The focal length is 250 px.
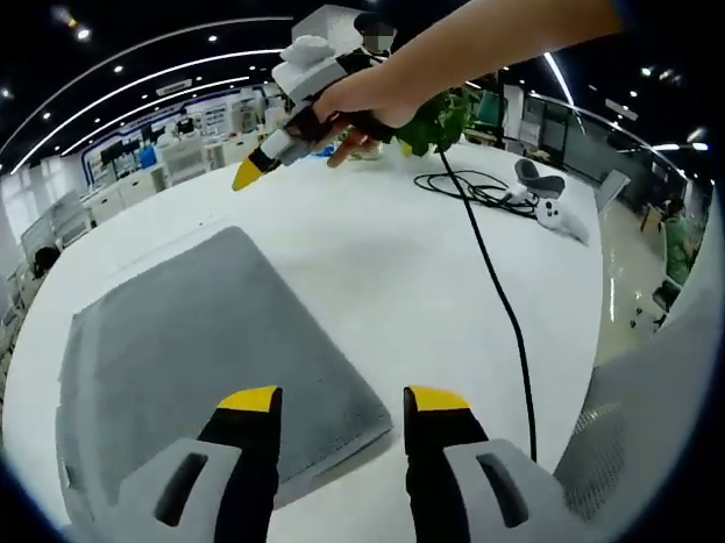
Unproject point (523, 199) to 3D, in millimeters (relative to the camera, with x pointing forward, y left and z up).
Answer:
(460, -368, 167)

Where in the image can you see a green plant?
(445, 116)

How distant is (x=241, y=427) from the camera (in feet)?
0.221

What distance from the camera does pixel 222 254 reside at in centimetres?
31.8

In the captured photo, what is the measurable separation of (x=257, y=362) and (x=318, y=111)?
24.1 centimetres

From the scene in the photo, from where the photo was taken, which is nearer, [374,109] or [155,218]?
[374,109]

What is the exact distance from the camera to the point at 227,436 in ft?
0.198

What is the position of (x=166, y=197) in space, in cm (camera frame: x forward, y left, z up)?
(62.6, 67.1, 26.5)

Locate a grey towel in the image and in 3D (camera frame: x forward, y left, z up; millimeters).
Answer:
[210,355], at (185, 139, -76)

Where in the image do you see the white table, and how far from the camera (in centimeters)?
[384, 262], 29.8 centimeters

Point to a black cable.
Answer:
(496, 285)

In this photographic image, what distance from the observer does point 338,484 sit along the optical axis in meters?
0.111

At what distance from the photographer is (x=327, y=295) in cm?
25.0

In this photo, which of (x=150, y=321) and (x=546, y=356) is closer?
(x=546, y=356)

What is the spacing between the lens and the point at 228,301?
0.241 metres

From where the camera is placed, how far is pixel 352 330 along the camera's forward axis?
0.705ft

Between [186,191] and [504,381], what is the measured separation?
3.014 feet

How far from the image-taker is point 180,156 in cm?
184.4

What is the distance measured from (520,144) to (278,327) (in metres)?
3.678

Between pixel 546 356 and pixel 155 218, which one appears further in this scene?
pixel 155 218

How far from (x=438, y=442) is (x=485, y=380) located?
5.21 inches

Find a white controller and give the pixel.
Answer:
(556, 207)
